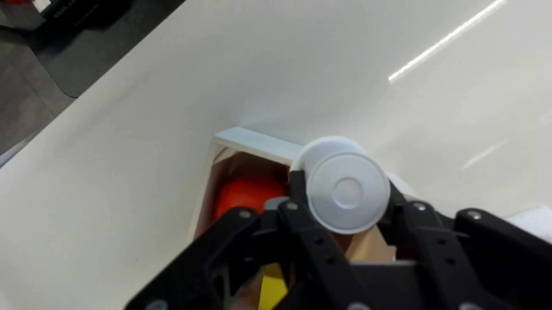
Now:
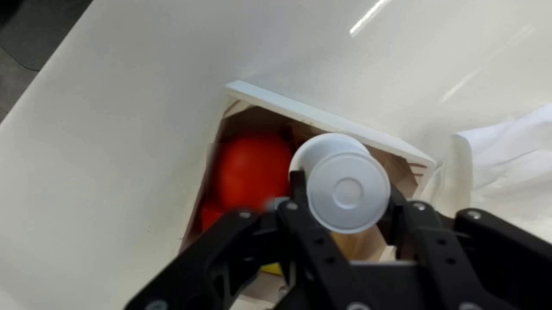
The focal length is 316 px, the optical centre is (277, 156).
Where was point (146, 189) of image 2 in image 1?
[143, 220]
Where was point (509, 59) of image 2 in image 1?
[503, 159]
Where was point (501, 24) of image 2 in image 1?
[497, 125]
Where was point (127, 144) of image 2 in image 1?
[134, 177]
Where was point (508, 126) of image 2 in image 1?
hidden
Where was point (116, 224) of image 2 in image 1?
[110, 247]
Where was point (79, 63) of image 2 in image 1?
[108, 101]
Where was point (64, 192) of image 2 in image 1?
[71, 209]
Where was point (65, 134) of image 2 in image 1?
[83, 158]
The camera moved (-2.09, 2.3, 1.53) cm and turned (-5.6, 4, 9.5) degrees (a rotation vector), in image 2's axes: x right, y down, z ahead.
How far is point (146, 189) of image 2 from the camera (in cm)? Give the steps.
Same point in image 1: (143, 220)
Lens distortion: small
With the camera's turn undone = (143, 220) rotated by (5.6, -4, -9.5) degrees = (129, 213)
Disparity in y = 213 - 189 = 24 px
Pixels from centre = 213 - 156 = 57 px
Depth = (focal length * move down - pixels from centre * move ahead) / disparity = (316 * 2.3 - 57 * 1.53) / 24 = (726.8 - 87.21) / 24 = 639.59 / 24 = 26.6 cm
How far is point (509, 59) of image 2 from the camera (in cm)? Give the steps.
Same point in image 1: (503, 159)
Lens distortion: small
With the camera's turn undone = (503, 159) rotated by (5.6, -4, -9.5) degrees = (468, 94)
Disparity in x = 468 - 509 = -41 px
Pixels from centre = 468 - 277 = 191 px
Depth = (focal length * move right - pixels from centre * move ahead) / disparity = (316 * (-2.09) - 191 * 1.53) / (-41) = (-660.44 - 292.23) / (-41) = -952.67 / (-41) = 23.2 cm
